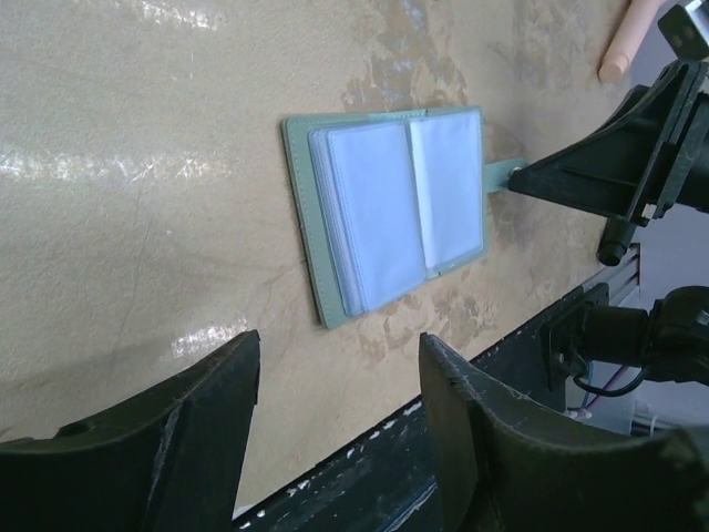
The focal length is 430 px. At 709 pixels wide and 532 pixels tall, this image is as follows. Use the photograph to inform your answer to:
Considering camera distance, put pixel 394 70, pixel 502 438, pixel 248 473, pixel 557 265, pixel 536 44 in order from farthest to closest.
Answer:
pixel 557 265 > pixel 536 44 > pixel 394 70 > pixel 248 473 > pixel 502 438

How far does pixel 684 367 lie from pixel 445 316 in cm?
25.2

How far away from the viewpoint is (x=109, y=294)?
15.0cm

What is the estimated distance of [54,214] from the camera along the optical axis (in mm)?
137

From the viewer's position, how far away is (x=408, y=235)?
249mm

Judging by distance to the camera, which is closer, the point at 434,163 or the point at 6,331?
the point at 6,331

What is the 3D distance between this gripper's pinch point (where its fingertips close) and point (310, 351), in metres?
0.073

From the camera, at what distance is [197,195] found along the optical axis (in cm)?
17.1

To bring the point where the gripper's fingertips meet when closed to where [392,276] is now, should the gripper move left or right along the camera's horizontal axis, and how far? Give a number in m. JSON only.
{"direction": "right", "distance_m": 0.025}

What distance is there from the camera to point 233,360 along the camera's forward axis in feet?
0.374

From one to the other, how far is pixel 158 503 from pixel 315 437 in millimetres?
159

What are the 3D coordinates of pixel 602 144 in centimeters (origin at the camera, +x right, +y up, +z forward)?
(16.2, 8.4, 28.8)

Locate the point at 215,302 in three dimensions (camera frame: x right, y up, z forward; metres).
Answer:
(-0.060, -0.013, 0.178)

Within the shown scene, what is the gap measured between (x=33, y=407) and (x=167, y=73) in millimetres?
123

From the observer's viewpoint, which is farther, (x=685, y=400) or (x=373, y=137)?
(x=685, y=400)

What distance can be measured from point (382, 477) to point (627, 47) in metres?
0.560

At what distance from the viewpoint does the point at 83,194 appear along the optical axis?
14.2 cm

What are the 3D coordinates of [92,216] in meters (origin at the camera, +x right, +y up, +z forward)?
(-0.091, 0.018, 0.144)

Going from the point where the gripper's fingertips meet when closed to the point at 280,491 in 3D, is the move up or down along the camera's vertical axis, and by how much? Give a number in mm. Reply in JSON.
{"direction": "down", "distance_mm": 83}

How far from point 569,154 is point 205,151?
0.810ft

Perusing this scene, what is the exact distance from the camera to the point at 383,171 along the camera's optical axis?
9.18 inches

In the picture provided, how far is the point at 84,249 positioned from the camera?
0.143 m

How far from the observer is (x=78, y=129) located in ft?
0.460

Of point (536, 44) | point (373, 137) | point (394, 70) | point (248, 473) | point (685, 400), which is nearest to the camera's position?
point (248, 473)

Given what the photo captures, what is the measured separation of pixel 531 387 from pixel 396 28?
330mm

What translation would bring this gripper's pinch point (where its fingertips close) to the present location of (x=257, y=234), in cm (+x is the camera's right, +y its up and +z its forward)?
(-3.8, 4.0, 4.3)
